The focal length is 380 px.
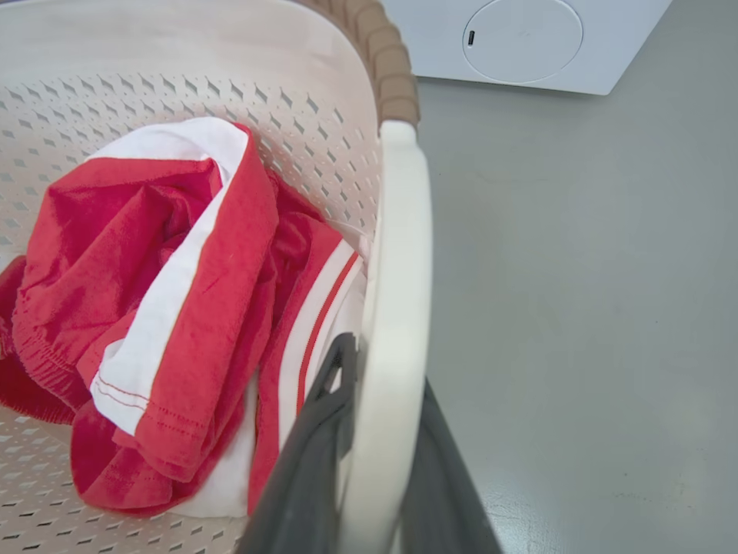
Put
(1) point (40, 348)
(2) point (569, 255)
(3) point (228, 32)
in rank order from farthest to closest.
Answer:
(2) point (569, 255)
(1) point (40, 348)
(3) point (228, 32)

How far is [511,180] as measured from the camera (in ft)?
0.72

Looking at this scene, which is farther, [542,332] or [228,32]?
[542,332]

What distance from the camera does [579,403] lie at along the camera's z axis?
192 mm

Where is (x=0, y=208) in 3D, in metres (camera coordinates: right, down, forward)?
(-0.207, -0.038, 0.201)

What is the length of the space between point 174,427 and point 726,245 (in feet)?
0.90

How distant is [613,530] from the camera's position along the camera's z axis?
17.6 cm

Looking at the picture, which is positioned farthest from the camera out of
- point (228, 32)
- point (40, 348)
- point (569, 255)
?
point (569, 255)

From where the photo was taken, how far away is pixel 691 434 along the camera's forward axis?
0.18 metres

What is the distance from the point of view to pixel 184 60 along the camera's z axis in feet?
0.46

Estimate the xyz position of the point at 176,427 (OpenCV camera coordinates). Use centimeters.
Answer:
(-7.5, 5.9, 14.5)

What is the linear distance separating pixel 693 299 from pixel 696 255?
0.93 inches

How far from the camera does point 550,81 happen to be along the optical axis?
0.22 m

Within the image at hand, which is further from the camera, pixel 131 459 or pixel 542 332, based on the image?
pixel 542 332

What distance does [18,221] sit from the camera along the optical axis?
0.21m

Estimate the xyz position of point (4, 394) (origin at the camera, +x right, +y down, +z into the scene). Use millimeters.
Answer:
(-189, 61, 186)

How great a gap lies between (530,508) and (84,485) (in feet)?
0.70

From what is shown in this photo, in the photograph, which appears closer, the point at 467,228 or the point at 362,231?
the point at 362,231

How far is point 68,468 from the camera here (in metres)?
0.19

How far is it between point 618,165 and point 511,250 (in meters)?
0.08

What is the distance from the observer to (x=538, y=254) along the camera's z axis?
210 mm

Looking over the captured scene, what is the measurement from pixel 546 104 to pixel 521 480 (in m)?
0.21

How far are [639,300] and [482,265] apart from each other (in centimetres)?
8.0
